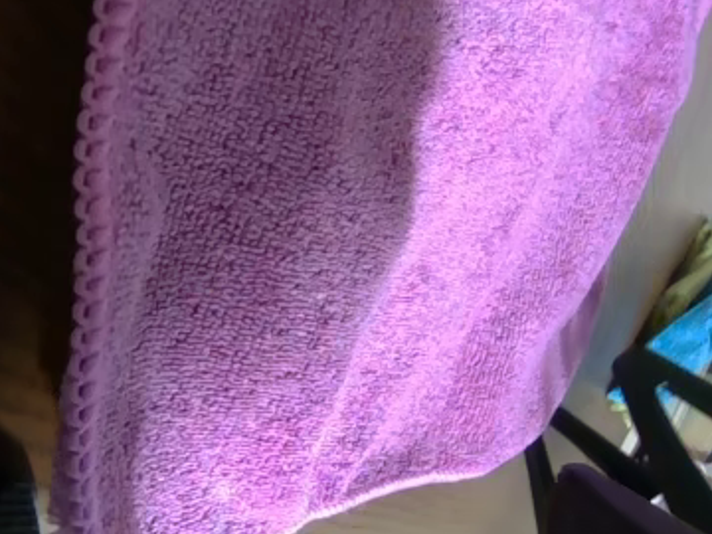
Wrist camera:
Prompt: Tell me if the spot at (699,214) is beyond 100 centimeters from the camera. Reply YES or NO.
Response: NO

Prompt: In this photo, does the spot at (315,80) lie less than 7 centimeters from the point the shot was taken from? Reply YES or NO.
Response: NO

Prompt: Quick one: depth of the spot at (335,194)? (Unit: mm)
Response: 119 millimeters

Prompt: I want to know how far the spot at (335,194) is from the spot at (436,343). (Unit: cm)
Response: 8.3 centimeters

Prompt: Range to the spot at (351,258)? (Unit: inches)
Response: 5.1 inches

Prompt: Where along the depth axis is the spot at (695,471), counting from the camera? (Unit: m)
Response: 0.223 meters

